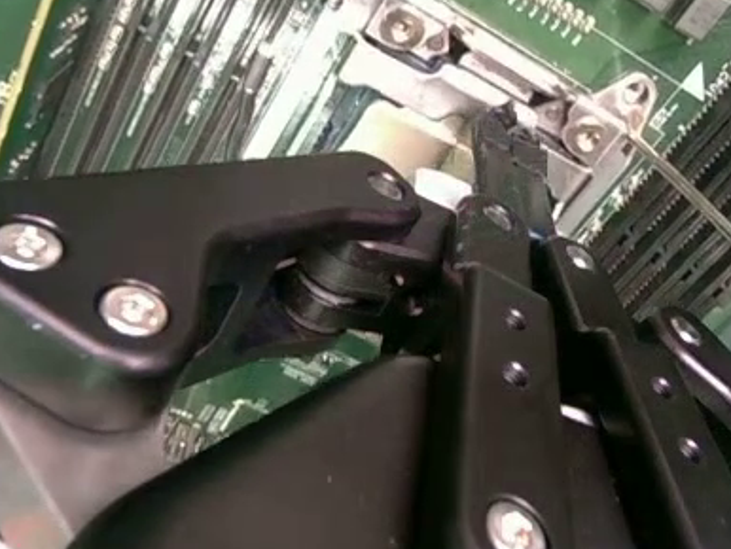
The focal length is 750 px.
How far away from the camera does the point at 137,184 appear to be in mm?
87

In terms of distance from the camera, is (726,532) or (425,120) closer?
(726,532)

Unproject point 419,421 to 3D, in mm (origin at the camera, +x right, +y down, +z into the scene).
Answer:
(6, 16, 82)

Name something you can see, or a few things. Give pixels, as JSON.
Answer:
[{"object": "board", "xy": [728, 233]}]

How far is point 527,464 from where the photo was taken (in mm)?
72

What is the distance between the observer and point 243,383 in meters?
0.22

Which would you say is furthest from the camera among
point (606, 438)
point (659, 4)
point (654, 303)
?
point (654, 303)

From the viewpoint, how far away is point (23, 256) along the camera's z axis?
0.07 meters

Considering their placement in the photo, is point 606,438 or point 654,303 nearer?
point 606,438

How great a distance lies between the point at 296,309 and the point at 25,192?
0.140 ft

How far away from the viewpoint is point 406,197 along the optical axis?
114 millimetres

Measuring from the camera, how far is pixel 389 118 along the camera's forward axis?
156 millimetres

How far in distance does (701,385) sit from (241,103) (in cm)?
10.8

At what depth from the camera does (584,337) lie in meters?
0.10

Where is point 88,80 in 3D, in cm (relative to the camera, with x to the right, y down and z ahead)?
(-5.8, -4.1, 16.0)

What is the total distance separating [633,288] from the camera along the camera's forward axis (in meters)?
0.18

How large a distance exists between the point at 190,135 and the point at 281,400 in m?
0.09
